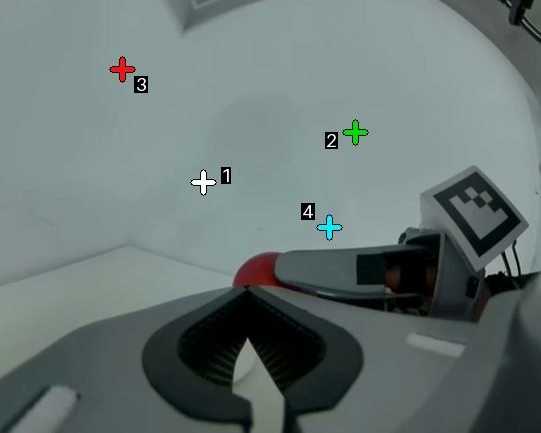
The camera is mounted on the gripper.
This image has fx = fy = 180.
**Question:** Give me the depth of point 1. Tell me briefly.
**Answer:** The camera is 484 millimetres from point 1.

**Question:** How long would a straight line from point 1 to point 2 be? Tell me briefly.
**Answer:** Around 466 millimetres.

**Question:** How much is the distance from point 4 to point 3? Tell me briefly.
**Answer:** 733 millimetres or so.

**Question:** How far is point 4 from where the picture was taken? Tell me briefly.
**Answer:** I'd say 521 millimetres.

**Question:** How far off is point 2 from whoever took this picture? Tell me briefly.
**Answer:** Depth: 479 millimetres.

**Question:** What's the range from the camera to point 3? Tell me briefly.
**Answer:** 294 millimetres, roughly.

